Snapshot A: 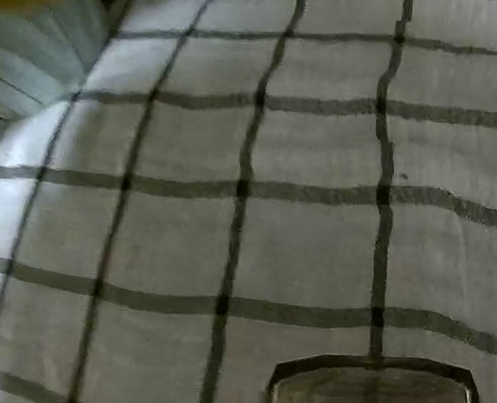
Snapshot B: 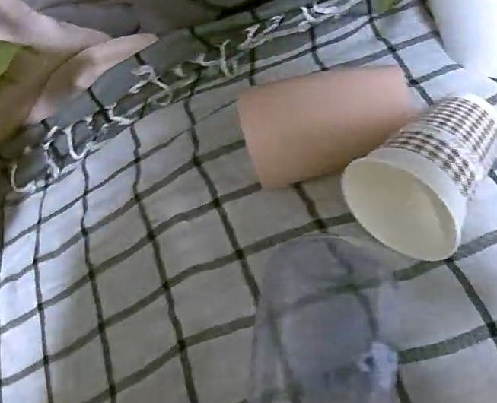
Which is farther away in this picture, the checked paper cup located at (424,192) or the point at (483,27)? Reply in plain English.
The point at (483,27), by depth.
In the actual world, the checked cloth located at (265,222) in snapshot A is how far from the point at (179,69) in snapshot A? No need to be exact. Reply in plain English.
Just about 4 inches.
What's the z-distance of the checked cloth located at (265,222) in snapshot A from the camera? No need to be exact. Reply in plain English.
Maybe 8 inches.
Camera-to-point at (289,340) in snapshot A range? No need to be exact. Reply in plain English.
About 7 inches from the camera.
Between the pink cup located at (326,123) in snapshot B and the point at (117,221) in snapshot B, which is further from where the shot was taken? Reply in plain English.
The point at (117,221) in snapshot B is the more distant one.
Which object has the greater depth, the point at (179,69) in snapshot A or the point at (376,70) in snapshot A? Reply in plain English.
That would be the point at (179,69) in snapshot A.
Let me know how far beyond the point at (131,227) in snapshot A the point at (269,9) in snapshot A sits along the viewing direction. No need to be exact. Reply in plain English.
Roughly 2 inches farther from the camera.
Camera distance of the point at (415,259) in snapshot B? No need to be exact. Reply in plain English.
Close to 10 inches.
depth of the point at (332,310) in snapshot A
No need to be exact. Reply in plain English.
Its depth is about 7 inches.
